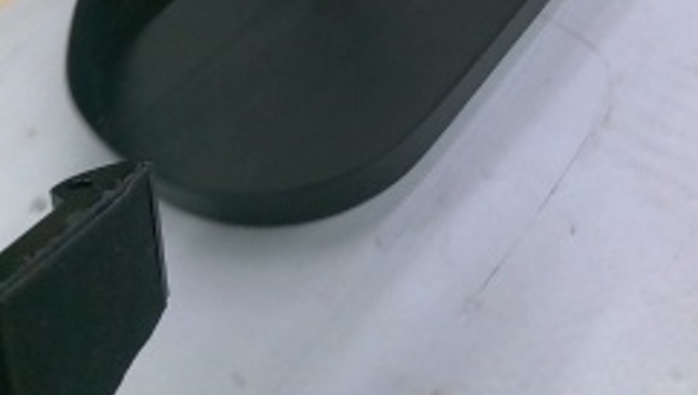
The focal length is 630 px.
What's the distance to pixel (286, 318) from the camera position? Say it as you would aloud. twenty-one centimetres
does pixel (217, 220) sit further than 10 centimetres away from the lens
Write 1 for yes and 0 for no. 1
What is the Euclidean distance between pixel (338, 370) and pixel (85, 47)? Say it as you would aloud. fifteen centimetres
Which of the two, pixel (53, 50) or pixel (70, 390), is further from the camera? pixel (53, 50)
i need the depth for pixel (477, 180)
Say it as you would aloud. twenty-four centimetres
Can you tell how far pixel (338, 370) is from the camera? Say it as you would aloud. twenty-one centimetres
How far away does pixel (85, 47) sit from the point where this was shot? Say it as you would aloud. twenty-four centimetres
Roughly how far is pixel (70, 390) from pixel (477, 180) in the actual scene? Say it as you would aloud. eighteen centimetres
